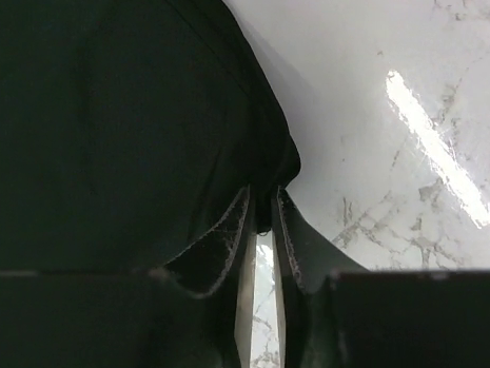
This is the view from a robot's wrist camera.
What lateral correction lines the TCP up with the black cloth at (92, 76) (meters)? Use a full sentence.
The sideways correction needed to align the end effector with the black cloth at (92, 76) is 0.064 meters to the left.
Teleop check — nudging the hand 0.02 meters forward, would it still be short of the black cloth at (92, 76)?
yes
